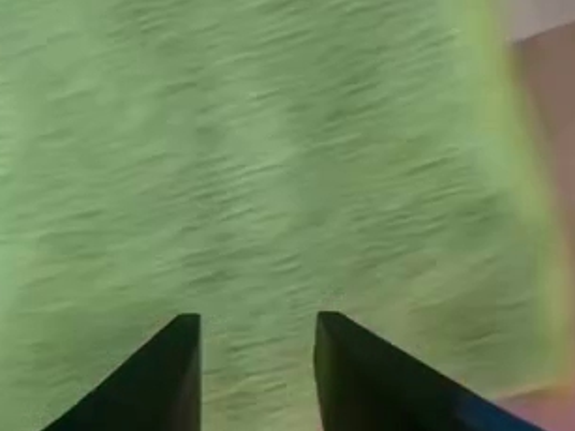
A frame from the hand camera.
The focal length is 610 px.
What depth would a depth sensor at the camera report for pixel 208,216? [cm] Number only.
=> 13.0
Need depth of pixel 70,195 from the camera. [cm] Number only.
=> 12.5
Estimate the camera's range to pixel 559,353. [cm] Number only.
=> 14.4
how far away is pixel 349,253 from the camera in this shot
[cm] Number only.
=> 13.5
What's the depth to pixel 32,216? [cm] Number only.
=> 12.5
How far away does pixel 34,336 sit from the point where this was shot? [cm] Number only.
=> 12.7
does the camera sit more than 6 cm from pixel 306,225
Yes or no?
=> Yes.
